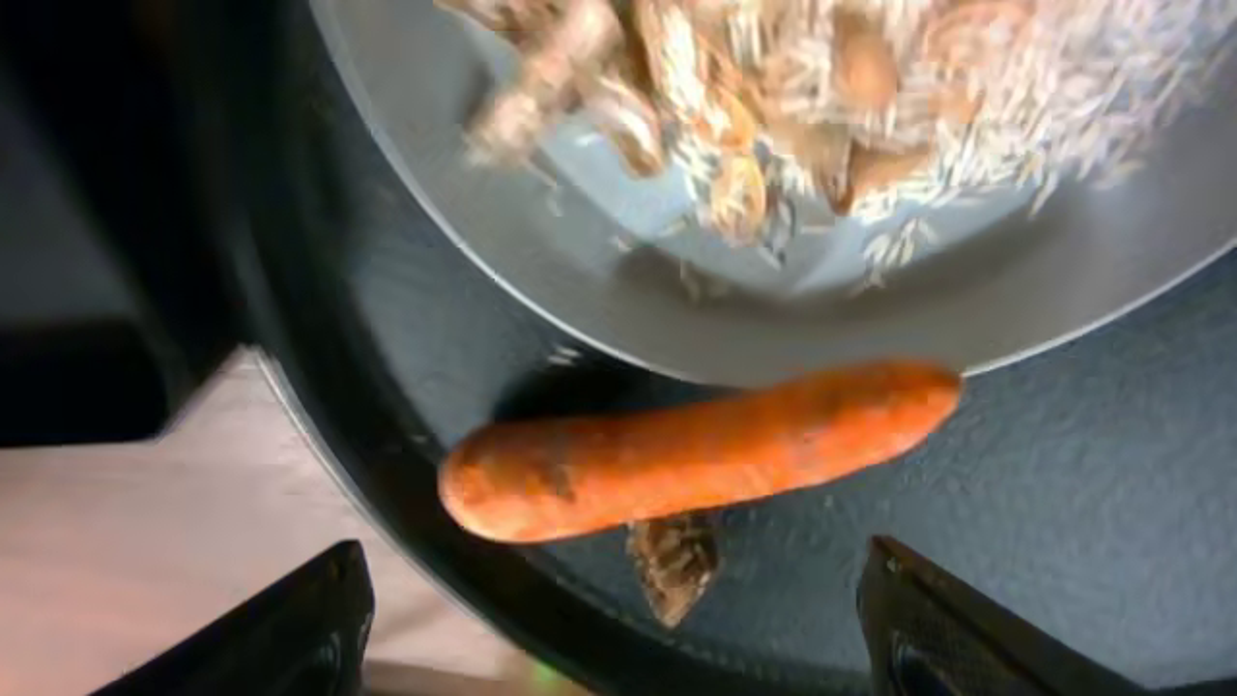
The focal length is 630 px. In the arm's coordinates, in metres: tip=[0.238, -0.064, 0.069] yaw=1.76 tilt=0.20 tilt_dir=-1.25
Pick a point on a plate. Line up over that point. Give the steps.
Plate: at (681, 302)
Where the gripper would land: (673, 350)
Offset right in the image ~ 0.000 m
Offset up in the image ~ 0.010 m
Image right, in the arm's axes = (cos(yaw), sin(yaw)) = (cos(1.76), sin(1.76)) = (-0.188, 0.982)
Image up, in the arm's axes = (-sin(yaw), cos(yaw)) = (-0.982, -0.188)
Move = offset right * image right + offset up * image up = 0.000 * (-0.188, 0.982) + 0.010 * (-0.982, -0.188) = (-0.010, -0.002) m
Target = tip + move = (0.238, -0.064) + (-0.010, -0.002) = (0.228, -0.066) m
Length of the move = sqrt((-0.010)**2 + (-0.002)**2) = 0.010 m
Lined up before moving (within 0.02 m)? 0.010 < 0.02, so yes
